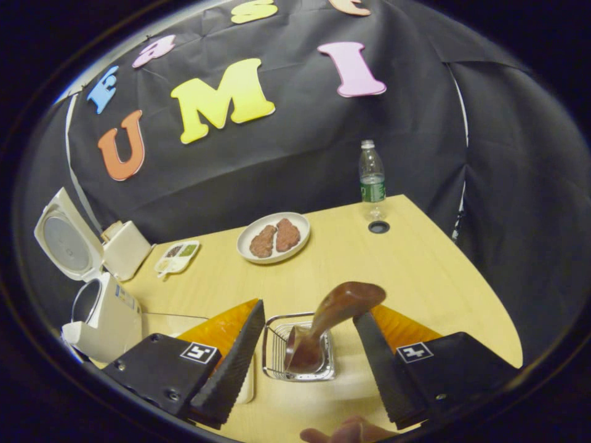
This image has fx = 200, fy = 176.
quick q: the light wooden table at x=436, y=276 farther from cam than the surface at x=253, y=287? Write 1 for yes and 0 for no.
0
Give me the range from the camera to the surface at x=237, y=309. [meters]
0.120 m
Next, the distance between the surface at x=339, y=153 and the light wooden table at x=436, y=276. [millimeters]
498 mm
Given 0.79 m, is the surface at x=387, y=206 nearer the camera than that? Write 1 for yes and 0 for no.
1
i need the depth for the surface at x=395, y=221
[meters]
0.435 m
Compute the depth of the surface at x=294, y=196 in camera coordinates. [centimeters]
66.2 cm
